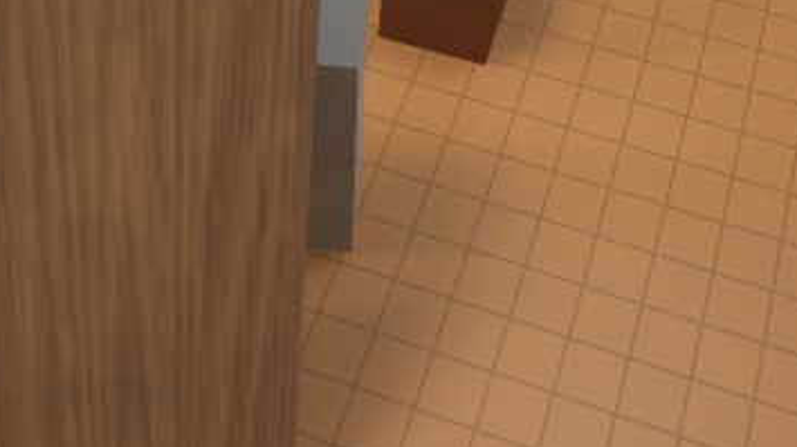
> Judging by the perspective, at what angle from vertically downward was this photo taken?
around 28 degrees
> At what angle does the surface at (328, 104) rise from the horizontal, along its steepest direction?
around 90 degrees
